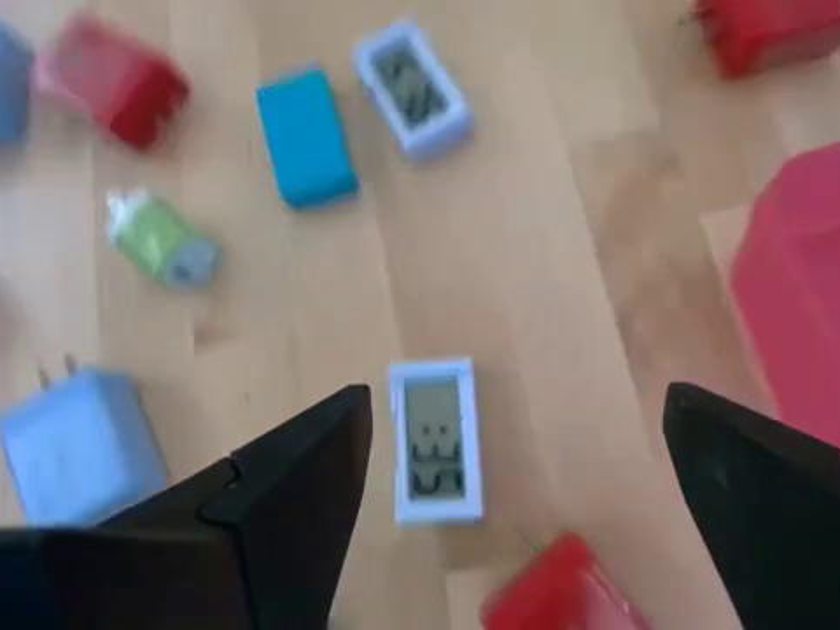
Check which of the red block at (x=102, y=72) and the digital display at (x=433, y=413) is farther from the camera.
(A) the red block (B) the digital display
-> A
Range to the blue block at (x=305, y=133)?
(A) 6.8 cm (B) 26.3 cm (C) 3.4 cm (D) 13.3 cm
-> B
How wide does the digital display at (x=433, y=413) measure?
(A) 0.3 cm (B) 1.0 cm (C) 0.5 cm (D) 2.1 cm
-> D
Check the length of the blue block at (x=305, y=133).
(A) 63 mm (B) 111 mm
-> A
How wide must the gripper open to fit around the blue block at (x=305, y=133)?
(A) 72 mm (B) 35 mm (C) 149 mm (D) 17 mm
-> B
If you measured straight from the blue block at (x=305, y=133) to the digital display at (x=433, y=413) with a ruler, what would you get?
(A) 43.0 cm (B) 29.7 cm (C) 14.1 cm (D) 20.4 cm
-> C
